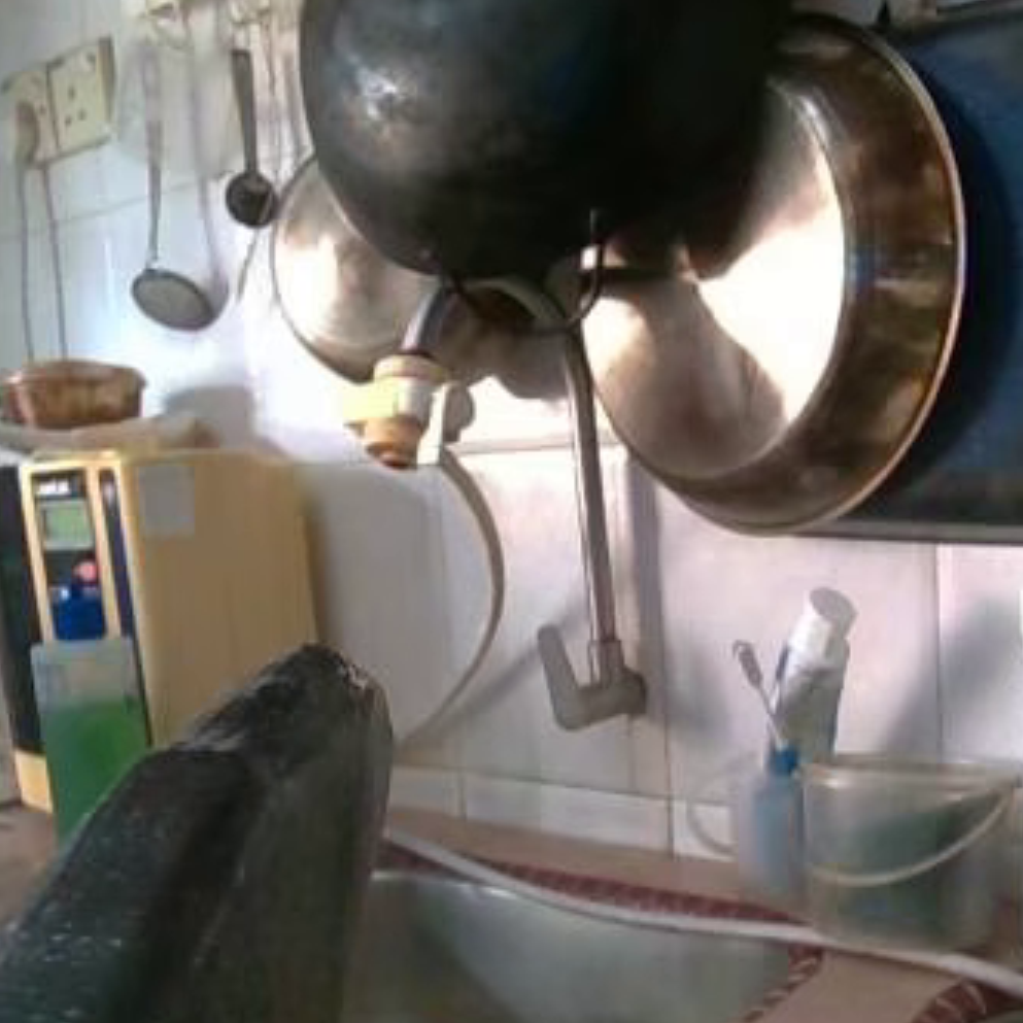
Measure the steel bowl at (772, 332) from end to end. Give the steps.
Physical span ≈ 23.8 cm
Edges: (656, 474), (941, 128)
Span in pixels = √((941 - 656)² + (474 - 128)²) = 448 px
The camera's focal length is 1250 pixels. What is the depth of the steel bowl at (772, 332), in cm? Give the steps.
Depth = focal length × physical span / span in pixels = 1250 × 23.8 / 448 = 66.4 cm
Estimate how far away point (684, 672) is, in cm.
82.0
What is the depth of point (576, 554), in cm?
85.5
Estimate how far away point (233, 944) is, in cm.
6.7
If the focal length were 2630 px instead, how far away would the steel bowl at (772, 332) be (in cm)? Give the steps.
Depth = focal length × physical span / span in pixels = 2630 × 23.8 / 448 = 139.7 cm
